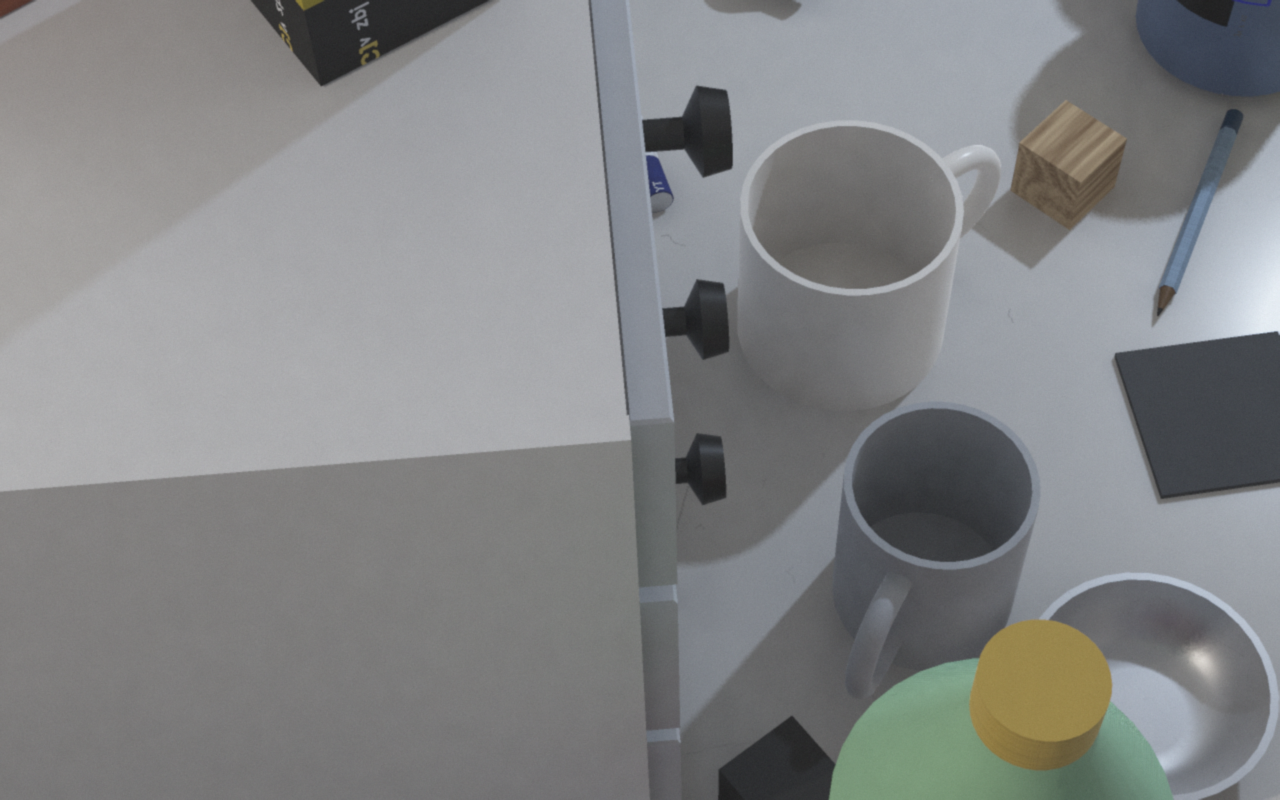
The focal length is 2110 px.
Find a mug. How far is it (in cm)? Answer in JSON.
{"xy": [937, 513], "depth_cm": 84.7}
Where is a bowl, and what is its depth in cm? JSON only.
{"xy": [1180, 674], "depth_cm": 80.7}
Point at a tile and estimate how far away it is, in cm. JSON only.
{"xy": [1207, 412], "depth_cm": 87.2}
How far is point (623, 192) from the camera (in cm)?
57.2
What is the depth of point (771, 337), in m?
0.858
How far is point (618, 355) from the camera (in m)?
0.532
